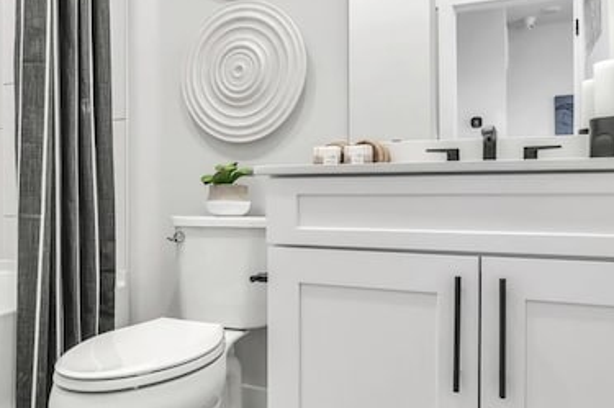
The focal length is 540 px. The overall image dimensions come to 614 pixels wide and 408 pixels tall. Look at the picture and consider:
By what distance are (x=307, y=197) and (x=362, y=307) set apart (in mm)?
270

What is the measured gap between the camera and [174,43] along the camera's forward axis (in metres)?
2.08

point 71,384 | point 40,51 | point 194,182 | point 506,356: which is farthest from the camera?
point 194,182

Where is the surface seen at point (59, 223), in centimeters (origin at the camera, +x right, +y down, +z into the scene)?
(-78, 6, 169)

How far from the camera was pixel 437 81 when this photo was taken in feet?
5.34

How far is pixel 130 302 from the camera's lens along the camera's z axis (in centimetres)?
208

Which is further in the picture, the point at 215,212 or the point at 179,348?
the point at 215,212

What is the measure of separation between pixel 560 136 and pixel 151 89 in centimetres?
146

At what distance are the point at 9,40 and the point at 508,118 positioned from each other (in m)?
2.09

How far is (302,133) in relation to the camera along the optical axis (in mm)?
1863

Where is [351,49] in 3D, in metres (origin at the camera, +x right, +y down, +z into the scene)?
(0.15, -0.51, 1.78)

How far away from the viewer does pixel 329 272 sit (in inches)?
46.3

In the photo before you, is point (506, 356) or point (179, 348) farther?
point (179, 348)

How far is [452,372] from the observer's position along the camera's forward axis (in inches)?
41.8

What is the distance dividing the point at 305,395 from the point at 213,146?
3.59ft

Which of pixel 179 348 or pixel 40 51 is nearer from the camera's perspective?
pixel 179 348

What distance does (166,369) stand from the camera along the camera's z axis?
1.25 metres

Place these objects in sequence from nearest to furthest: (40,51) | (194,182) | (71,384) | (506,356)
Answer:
(506,356), (71,384), (40,51), (194,182)

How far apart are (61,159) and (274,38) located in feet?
2.68

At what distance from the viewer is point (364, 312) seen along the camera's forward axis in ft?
3.75

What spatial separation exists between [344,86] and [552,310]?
3.44 ft

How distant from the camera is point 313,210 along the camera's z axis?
3.96 feet

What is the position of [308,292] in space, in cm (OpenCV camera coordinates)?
(0, 20, 120)
